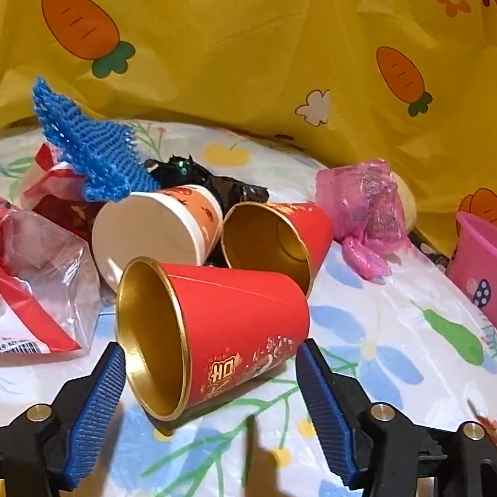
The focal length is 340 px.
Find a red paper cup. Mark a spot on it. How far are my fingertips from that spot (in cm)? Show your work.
Where the fingertips would meet: at (210, 352), depth ≈ 13.1 cm
Red paper cup: at (195, 330), depth ≈ 12.1 cm
Ahead = object depth − fingertip depth = 12.1 − 13.1 = -1.0 cm
Right of the fingertips ≈ -0.6 cm
Down from the fingertips ≈ -1.1 cm
Distance = √(ahead² + right² + down²) = √((-1.0)² + (-0.6)² + (-1.1)²) = 1.6 cm
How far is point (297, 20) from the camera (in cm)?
33.0
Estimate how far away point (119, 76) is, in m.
0.409
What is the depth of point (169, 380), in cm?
15.6
